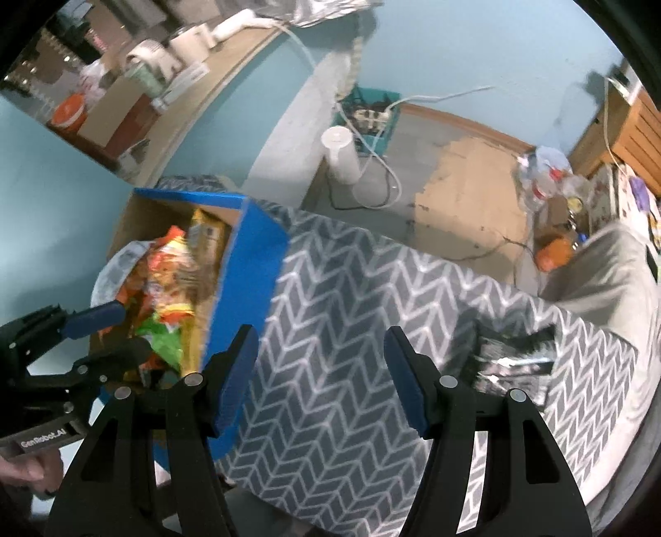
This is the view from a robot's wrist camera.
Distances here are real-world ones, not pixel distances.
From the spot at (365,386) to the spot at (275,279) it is 158 mm.
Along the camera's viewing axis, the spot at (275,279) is 296 mm out.
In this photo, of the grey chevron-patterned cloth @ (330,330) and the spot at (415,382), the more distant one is the grey chevron-patterned cloth @ (330,330).
